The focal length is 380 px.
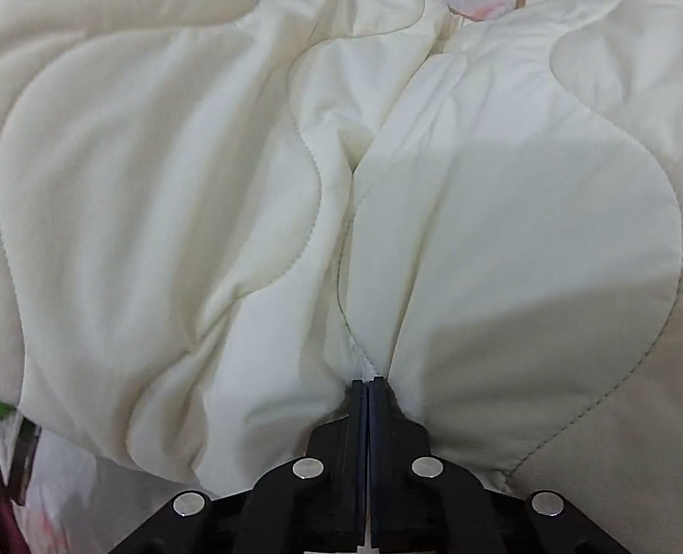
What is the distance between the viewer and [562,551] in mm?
43

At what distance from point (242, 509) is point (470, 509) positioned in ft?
0.147

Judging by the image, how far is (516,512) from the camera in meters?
0.058

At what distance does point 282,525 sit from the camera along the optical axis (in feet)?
0.181

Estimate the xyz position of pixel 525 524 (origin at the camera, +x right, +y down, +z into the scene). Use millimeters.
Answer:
(33, 45, 53)

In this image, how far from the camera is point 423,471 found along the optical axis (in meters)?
0.067

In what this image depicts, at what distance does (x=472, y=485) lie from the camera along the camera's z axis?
6.2 centimetres

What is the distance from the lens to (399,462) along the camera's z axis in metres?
0.074

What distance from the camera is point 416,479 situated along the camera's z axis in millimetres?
65

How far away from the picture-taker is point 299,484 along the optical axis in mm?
66

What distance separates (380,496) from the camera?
0.065m

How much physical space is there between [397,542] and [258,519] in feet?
0.084

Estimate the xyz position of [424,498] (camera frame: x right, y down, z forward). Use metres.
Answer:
(0.015, 0.043, 0.063)

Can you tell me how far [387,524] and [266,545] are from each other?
2.2cm

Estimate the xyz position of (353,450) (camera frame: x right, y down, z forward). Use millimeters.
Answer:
(2, 39, 80)

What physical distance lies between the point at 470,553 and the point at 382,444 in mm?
36
